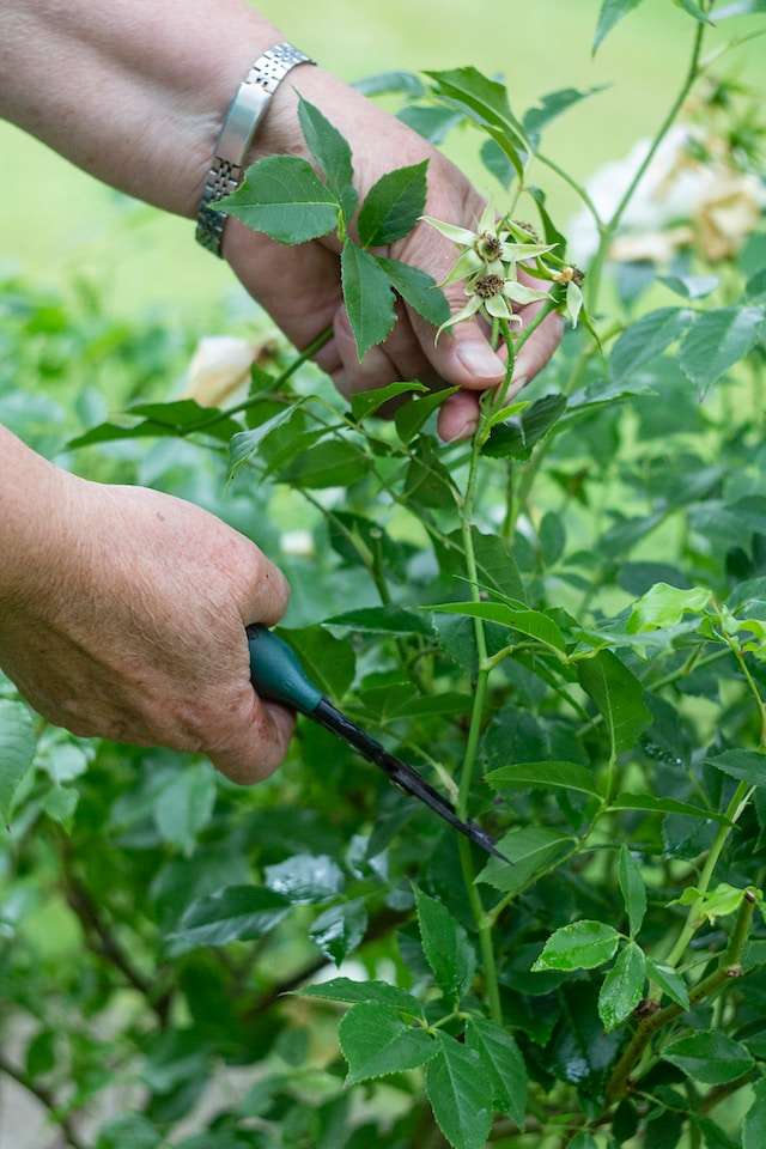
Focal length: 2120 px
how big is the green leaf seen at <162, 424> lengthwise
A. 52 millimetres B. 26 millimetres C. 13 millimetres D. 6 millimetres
A.
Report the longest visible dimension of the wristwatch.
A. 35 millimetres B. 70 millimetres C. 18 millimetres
B.
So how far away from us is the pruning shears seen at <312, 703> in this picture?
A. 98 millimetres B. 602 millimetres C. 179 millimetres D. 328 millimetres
B.
